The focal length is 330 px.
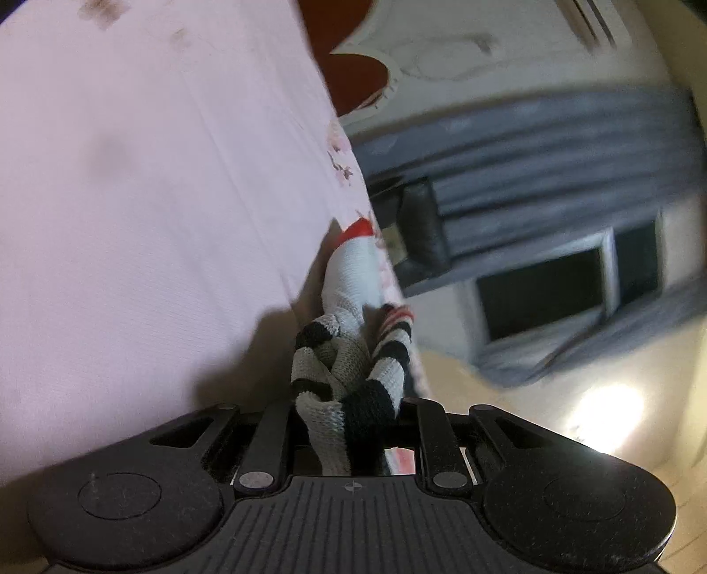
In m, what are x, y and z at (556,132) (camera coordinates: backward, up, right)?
(-1.186, 0.814, 0.942)

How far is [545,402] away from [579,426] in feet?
1.48

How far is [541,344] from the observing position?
68.13 inches

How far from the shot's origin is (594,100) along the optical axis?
1.08 m

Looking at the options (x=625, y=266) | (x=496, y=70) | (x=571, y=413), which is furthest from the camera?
(x=571, y=413)

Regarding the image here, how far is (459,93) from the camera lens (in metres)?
1.28

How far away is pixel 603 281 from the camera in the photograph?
1546 millimetres

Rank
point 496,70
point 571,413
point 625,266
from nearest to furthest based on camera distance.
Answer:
1. point 496,70
2. point 625,266
3. point 571,413

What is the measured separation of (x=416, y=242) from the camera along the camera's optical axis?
1336mm

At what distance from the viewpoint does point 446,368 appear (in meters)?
1.78

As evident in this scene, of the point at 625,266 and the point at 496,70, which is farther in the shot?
the point at 625,266

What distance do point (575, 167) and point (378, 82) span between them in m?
1.01

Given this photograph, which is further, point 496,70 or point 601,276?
point 601,276

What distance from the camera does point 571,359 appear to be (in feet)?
5.28

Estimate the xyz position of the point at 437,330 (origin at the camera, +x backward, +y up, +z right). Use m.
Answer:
(-1.787, -0.131, 0.455)

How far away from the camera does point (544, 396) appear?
1.79 meters

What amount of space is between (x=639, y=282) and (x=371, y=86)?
1880 millimetres

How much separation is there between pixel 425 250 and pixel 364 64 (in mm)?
919

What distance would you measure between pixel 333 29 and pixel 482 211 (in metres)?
1.13

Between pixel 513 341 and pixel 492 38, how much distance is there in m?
1.69

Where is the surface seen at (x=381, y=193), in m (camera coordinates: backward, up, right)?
(-1.236, 0.438, 0.107)

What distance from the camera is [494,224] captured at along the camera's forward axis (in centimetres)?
139.3
